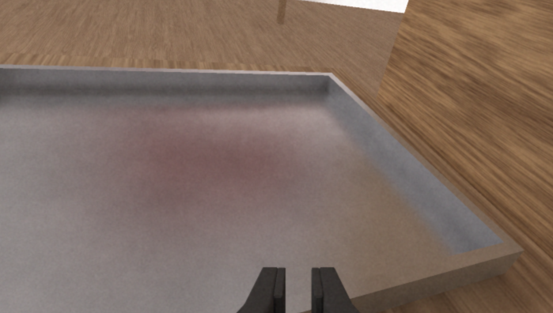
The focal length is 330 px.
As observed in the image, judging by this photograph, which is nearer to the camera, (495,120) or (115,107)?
(115,107)

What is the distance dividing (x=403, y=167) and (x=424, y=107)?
19.3 centimetres

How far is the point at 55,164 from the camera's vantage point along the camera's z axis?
0.696ft

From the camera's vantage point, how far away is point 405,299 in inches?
6.32

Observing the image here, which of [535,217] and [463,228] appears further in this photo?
[535,217]

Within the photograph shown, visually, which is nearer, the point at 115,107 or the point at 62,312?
the point at 62,312

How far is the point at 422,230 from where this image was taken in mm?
204

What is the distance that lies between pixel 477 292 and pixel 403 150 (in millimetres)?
111

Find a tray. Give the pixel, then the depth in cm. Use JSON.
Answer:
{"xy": [192, 204], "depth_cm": 19.8}

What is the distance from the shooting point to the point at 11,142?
0.733 ft

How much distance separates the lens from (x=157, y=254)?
16.7 cm

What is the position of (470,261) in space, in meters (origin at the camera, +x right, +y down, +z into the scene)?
(0.100, 0.054, 0.165)

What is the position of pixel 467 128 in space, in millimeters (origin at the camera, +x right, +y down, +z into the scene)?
(208, -31, 349)

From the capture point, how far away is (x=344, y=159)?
259 millimetres

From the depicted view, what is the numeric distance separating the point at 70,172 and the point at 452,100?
36.7 cm

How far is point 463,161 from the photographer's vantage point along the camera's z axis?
356mm

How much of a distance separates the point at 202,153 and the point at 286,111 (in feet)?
0.341

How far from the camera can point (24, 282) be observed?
14.9 cm
